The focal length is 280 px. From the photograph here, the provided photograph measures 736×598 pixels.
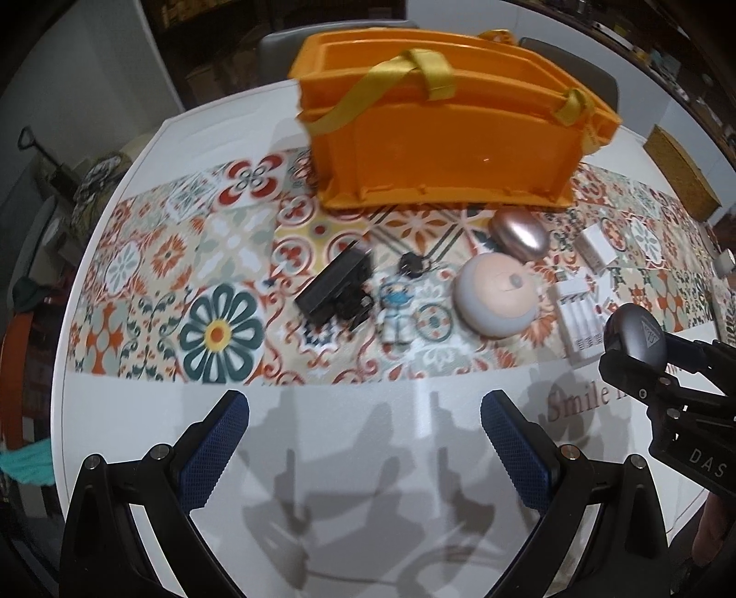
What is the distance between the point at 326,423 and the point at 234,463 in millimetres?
85

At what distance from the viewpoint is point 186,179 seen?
317 millimetres

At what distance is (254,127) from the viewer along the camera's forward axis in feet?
1.157

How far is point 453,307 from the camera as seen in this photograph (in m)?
0.224

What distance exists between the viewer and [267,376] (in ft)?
0.687

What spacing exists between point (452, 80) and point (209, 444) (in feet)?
0.749

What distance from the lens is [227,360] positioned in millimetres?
215

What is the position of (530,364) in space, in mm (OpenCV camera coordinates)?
(136, 43, 202)

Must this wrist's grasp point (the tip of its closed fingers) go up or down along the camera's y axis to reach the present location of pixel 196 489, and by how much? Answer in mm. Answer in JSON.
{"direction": "down", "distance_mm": 19}

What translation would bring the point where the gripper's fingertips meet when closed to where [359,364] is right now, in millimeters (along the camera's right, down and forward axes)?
(-3, 4, 80)

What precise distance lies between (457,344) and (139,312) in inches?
12.61

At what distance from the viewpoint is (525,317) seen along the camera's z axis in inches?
7.47

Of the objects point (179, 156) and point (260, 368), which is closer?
point (260, 368)

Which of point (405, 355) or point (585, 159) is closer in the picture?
point (405, 355)

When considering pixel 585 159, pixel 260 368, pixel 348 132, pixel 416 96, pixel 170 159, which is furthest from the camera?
pixel 170 159

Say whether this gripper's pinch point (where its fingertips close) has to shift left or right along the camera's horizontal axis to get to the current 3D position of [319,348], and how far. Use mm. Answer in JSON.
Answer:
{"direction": "left", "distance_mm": 35}

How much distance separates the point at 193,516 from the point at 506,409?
0.841ft

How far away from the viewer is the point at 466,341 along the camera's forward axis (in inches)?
8.37

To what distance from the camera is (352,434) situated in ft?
0.628

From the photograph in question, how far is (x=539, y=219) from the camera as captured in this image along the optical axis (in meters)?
0.258

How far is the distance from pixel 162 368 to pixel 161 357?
0.036 feet

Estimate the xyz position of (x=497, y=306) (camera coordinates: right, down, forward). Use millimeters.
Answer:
(97, -5, 190)

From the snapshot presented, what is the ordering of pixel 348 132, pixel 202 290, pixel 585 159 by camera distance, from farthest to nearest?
pixel 585 159 > pixel 202 290 > pixel 348 132

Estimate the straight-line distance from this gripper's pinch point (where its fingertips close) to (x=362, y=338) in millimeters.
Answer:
88

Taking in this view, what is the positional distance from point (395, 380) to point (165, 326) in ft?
0.733

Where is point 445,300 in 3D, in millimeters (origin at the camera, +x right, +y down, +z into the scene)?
(67, -10, 226)
